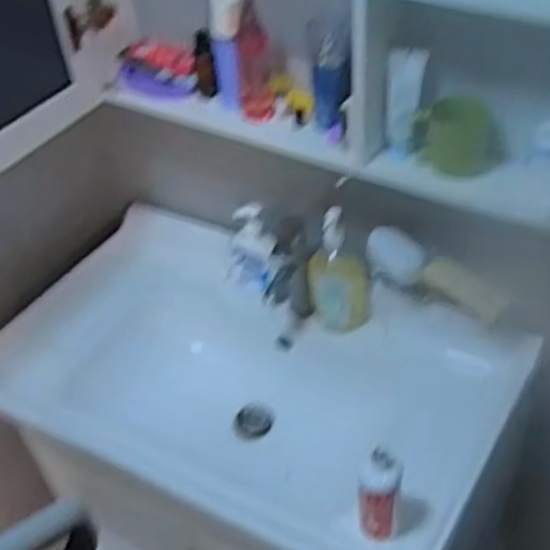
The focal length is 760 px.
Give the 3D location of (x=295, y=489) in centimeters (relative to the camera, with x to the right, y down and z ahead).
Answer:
(3.8, 39.1, 135.8)

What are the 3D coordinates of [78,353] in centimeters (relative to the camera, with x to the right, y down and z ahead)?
(-35.3, 14.3, 138.7)

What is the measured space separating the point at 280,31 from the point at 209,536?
89.3 centimetres

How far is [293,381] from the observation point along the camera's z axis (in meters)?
1.37

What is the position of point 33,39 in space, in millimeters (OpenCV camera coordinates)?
(-341, -332, 1125)

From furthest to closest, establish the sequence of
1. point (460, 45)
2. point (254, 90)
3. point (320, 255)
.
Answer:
1. point (320, 255)
2. point (254, 90)
3. point (460, 45)

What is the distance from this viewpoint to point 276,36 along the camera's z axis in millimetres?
1219

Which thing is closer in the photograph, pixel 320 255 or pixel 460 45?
pixel 460 45

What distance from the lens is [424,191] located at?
42.18 inches

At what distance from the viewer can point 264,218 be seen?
1339mm

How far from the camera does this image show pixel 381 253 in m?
1.22

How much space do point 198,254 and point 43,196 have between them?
371mm

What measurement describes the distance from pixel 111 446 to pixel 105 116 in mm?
644

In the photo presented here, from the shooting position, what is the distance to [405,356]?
4.269ft

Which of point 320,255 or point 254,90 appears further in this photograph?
point 320,255

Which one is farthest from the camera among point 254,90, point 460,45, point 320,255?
point 320,255

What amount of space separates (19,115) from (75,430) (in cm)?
57.2

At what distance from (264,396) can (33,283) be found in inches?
23.07

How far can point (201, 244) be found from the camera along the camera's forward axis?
4.719ft

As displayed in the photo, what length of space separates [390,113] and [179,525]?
84.5cm

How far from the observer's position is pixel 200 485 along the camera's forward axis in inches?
54.60

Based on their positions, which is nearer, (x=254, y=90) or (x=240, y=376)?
(x=254, y=90)

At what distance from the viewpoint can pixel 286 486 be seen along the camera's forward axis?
136.0 centimetres
